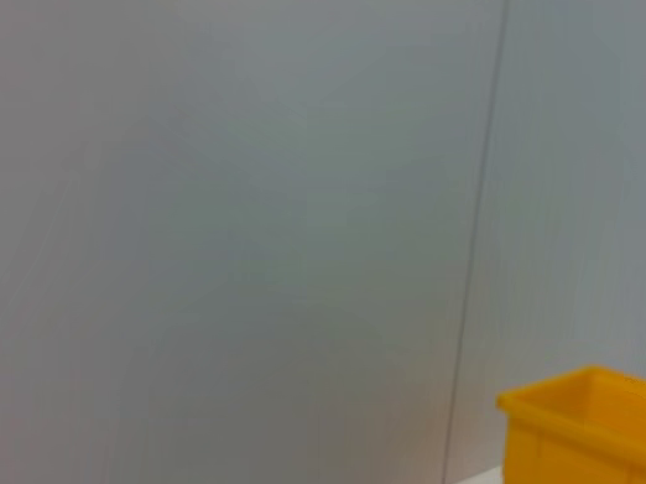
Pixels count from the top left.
**distance from camera to the spot at (595,76) in cm? Roughly is fine.**
71 cm.

**From where this photo was taken, how far away is the spot at (464,120) in cm? Roughly is fine.**
59 cm.

**If you measured from the camera, how much farther would the spot at (441,317) be than the spot at (227,173) in cm? Roughly is fine.**
16 cm.

**Work out how far the spot at (275,415) is from the camera's viewpoint. Measure in cm. Roughly is fine.**
51 cm.

**How far are the spot at (275,415) and the spot at (501,36) from each other in cm? Roughly is fine.**
34 cm.

**Could you estimate how far the spot at (437,185) is from the camera in cm? Roughly is fine.**
58 cm.

